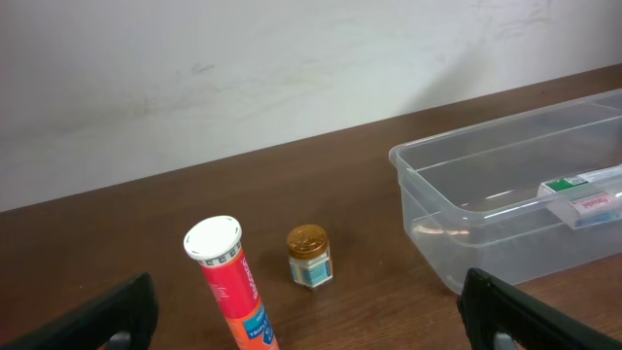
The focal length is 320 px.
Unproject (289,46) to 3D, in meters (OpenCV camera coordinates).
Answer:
(-0.040, -0.227, 0.553)

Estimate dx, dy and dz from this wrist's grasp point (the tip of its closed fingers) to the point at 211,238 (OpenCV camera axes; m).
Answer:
(-0.055, 0.002, 0.081)

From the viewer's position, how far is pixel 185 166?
2.005 ft

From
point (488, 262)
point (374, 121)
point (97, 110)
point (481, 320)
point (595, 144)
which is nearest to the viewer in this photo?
point (481, 320)

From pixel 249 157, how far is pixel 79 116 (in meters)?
0.292

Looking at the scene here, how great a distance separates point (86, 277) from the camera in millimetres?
378

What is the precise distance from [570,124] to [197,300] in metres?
0.439

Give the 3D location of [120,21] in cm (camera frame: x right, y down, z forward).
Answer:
(-29.6, -23.8, 48.2)

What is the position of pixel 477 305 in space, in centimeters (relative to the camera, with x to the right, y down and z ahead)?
(4.6, 3.6, 8.6)

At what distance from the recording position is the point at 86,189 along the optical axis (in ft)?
1.928

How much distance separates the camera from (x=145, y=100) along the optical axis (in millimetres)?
541

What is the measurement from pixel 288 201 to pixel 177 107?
0.925 feet

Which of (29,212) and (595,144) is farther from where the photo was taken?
(29,212)

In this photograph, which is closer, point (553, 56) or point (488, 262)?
point (488, 262)

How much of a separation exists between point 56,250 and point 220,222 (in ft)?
1.324

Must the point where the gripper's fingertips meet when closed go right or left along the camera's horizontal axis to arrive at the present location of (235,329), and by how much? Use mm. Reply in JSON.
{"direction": "left", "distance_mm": 49}

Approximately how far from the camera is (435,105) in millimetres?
671

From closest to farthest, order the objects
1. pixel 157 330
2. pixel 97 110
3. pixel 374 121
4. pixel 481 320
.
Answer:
pixel 481 320, pixel 157 330, pixel 97 110, pixel 374 121

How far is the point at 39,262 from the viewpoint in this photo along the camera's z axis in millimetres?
419

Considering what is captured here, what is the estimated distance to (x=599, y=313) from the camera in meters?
0.239

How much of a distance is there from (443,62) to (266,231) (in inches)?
19.55

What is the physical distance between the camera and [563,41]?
66.9 cm

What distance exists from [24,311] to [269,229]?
28.2 centimetres

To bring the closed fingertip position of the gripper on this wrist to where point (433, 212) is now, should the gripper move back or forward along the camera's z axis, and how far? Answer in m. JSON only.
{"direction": "forward", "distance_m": 0.161}

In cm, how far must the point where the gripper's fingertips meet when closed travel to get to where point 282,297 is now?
22.9

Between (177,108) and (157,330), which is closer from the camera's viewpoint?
(157,330)

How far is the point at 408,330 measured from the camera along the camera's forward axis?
10.08 inches
